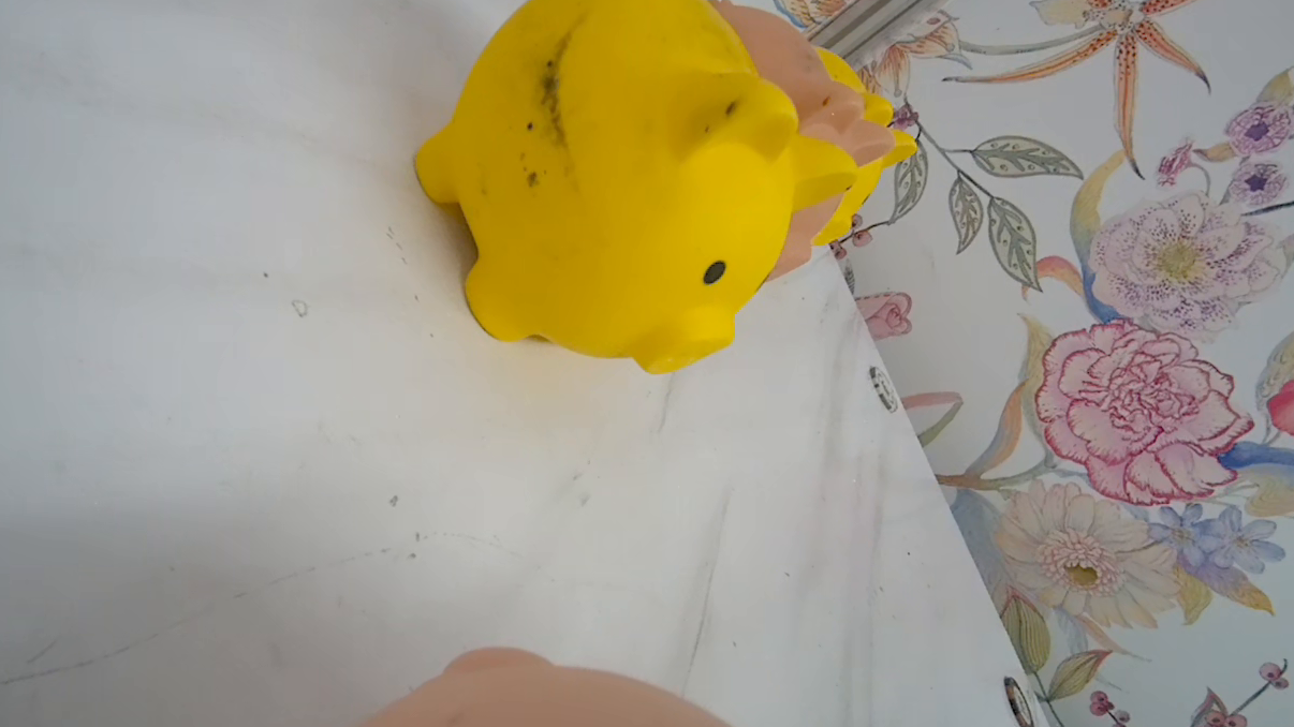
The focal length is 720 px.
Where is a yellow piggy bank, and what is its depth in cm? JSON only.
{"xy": [627, 169], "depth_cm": 18.8}
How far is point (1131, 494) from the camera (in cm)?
61.9
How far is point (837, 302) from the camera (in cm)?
62.0
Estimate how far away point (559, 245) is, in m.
0.202
